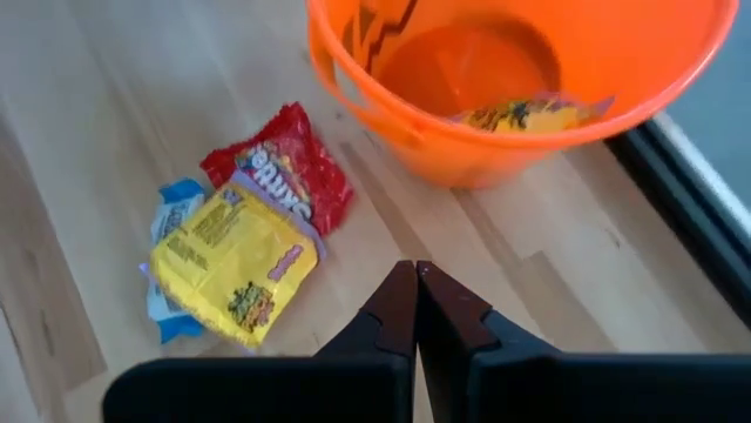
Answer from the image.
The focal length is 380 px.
Hey, how wide's the yellow packet @ x=232, y=262, in centimetres? No need to be exact.
7

What depth does the camera see the red packet @ x=285, y=159 at, in centimetres? No need to be exact.
22

Now find how far the yellow packet @ x=232, y=262 is from the orange bucket @ x=439, y=58. I need it in centimetres. No need to be exact.
18

hey which is further back, the orange bucket @ x=439, y=58 or the yellow packet @ x=232, y=262
orange bucket

